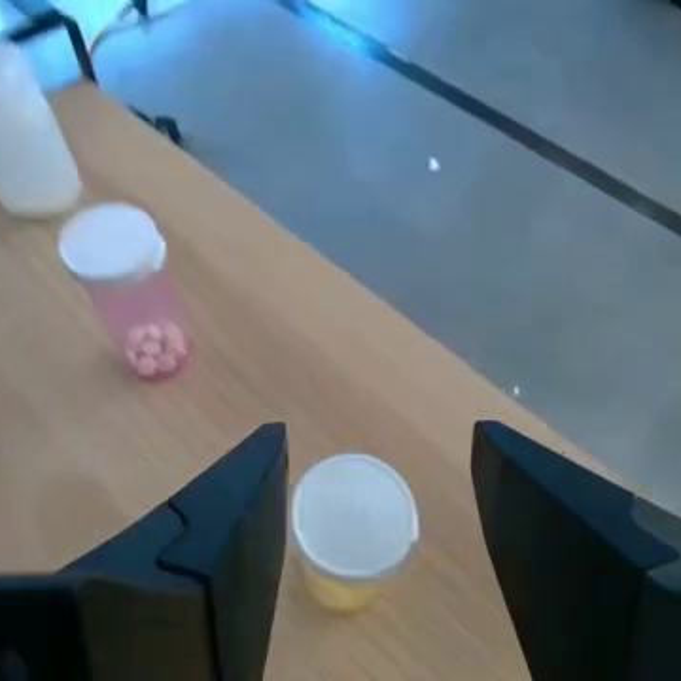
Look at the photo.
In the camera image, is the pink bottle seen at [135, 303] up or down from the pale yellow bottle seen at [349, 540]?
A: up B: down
A: up
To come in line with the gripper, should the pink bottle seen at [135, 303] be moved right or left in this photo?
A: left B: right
B: right
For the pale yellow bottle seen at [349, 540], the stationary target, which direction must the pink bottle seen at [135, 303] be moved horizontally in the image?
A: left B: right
B: right
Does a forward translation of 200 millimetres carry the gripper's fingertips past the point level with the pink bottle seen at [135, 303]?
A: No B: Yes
B: Yes
